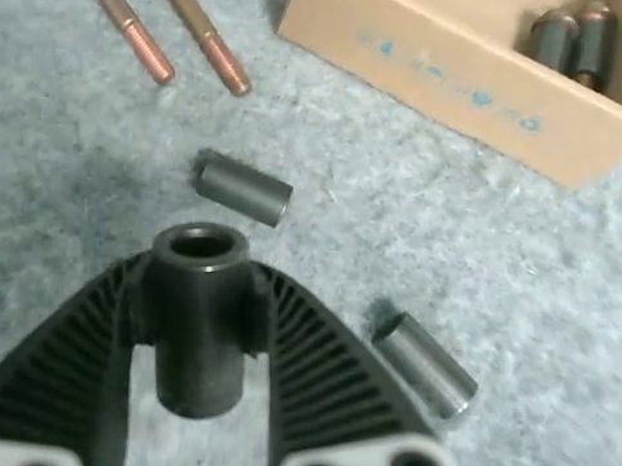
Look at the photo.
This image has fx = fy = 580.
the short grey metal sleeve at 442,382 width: 0.016m
